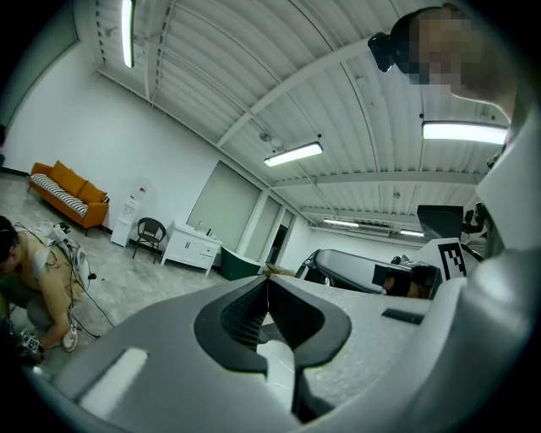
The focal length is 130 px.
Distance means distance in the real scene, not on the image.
Going straight from the point at (166, 192) to the point at (214, 271) covers 2.03m.
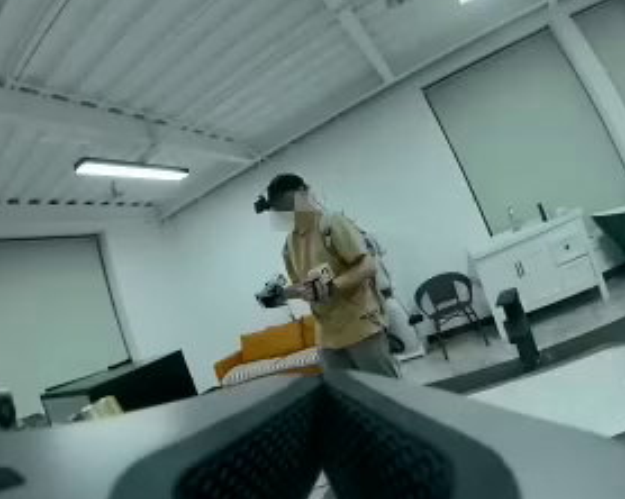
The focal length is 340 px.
Going straight from the point at (412, 284) to the point at (97, 142) covers 3.29m.
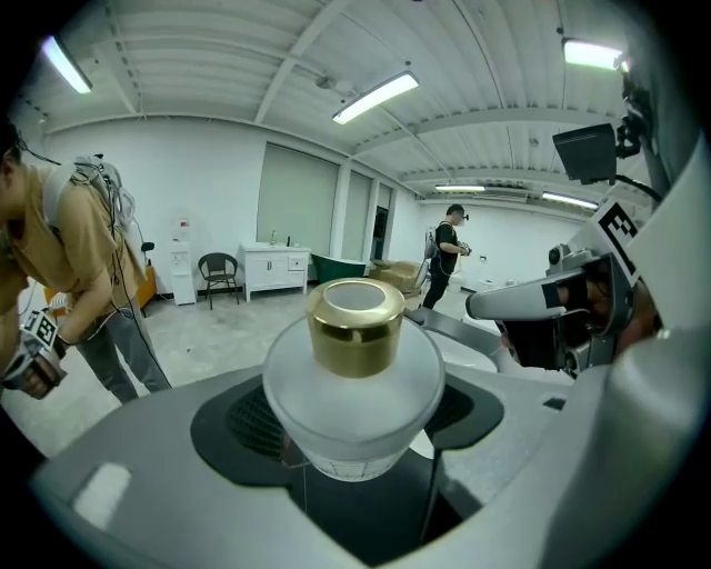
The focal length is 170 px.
Going straight from the point at (220, 267) to the point at (410, 266) covers 3.27m.
